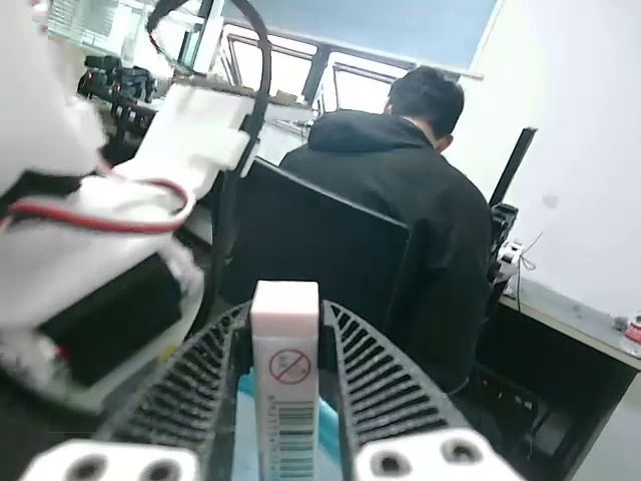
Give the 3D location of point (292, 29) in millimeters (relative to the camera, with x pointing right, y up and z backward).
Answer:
(-125, 1171, -2582)

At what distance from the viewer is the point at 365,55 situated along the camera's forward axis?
2.349 m

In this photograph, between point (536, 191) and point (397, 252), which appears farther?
point (536, 191)

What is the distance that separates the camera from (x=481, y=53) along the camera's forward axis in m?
2.034

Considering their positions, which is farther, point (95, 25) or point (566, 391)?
point (95, 25)

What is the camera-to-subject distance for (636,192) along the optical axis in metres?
1.720

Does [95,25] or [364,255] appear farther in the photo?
[95,25]

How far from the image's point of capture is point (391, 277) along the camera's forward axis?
0.615 metres

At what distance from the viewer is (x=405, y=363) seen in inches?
3.89

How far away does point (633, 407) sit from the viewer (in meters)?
1.262

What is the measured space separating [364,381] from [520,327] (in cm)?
137.8

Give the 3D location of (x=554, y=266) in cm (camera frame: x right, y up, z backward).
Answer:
(96.8, -12.0, -184.6)

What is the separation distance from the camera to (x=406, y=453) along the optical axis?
0.074 meters

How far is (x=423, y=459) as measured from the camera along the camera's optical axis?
73 mm

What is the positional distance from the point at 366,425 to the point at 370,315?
1.884 feet

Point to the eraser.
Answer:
[285,401]

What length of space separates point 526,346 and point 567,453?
0.299m

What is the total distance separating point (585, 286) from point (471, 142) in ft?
2.480
